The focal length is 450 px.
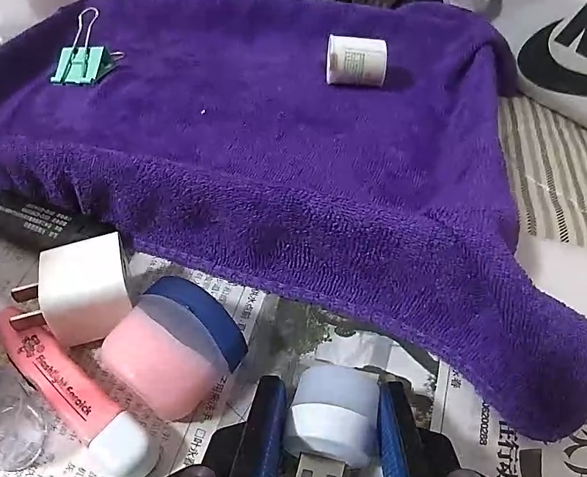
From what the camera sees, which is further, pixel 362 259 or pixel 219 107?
pixel 219 107

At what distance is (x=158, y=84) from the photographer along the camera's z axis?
257mm

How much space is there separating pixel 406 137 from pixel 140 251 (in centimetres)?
13.3

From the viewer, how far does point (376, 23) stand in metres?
0.268

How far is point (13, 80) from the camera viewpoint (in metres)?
0.273

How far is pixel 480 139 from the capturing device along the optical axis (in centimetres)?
16.2

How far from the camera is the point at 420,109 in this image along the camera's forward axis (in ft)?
0.765

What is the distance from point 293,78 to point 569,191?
16.6 cm

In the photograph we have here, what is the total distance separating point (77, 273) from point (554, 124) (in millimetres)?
270

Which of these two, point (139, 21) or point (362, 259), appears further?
point (139, 21)

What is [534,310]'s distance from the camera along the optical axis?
10.6cm

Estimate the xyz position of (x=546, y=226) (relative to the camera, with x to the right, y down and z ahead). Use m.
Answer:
(0.110, -0.007, 0.176)

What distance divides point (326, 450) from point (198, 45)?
0.924 feet

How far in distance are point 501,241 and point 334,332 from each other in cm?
5.9

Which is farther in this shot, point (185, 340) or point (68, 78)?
point (68, 78)

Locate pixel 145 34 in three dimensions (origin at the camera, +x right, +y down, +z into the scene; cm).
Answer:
(-11.5, -15.8, 31.0)

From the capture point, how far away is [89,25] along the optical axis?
31.8 cm

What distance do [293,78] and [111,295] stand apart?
7.08 inches

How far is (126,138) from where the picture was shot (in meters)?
0.214

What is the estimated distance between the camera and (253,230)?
5.40 inches

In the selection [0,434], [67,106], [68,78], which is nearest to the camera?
[0,434]

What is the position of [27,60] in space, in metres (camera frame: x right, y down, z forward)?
(-0.204, -0.139, 0.283)

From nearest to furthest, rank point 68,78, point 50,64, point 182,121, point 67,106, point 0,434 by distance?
point 0,434 → point 182,121 → point 67,106 → point 68,78 → point 50,64
